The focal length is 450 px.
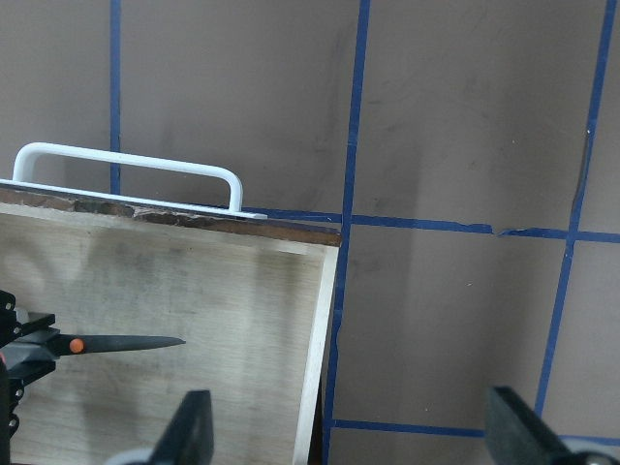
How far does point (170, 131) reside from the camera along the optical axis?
454 millimetres

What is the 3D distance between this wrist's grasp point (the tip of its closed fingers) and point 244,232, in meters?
0.154

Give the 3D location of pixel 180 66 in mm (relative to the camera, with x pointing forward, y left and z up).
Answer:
(441, 133, 161)

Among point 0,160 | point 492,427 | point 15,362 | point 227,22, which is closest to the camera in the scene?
point 492,427

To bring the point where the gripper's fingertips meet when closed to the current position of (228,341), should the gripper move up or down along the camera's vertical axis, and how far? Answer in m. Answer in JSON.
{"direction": "down", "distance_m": 0.030}

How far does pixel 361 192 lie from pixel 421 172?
64mm

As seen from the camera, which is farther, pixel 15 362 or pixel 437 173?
pixel 437 173

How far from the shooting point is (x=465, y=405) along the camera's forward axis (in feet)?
1.658

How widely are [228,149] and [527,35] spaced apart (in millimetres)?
314

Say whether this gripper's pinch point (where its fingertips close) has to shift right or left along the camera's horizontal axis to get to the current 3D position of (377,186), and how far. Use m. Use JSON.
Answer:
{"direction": "right", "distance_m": 0.053}

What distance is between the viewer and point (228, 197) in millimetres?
465

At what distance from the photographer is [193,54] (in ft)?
1.441

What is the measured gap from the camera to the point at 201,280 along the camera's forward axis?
1.169 ft

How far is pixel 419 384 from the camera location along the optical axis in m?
0.502

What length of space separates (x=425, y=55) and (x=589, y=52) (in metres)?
0.160

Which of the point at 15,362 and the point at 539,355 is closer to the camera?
the point at 15,362

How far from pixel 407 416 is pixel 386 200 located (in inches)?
9.80

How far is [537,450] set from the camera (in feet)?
0.367

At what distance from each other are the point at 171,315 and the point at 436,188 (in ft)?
0.927

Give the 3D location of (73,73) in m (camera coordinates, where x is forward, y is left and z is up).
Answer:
(0.444, 0.241, 0.156)

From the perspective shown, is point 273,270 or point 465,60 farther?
point 465,60

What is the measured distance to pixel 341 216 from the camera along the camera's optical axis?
467 mm

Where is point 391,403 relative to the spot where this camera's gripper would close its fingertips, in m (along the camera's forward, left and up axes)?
(0.347, -0.075, -0.137)

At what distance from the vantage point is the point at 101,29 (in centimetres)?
43.6

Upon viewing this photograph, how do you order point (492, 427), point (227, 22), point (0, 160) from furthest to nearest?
1. point (0, 160)
2. point (227, 22)
3. point (492, 427)

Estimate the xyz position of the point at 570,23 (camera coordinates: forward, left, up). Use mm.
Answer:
(429, -245, 199)

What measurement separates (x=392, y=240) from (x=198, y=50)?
0.273 meters
